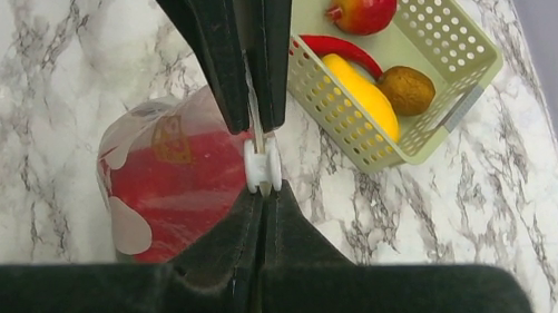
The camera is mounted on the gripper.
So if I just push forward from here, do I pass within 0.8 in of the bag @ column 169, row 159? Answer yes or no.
No
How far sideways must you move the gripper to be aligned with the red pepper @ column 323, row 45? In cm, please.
4.7 cm to the right
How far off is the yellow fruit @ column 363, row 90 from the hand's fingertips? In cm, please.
Around 31.2 cm
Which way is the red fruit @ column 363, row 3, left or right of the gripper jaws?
Right
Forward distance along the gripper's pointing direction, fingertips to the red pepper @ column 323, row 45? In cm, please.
Around 30.1 cm
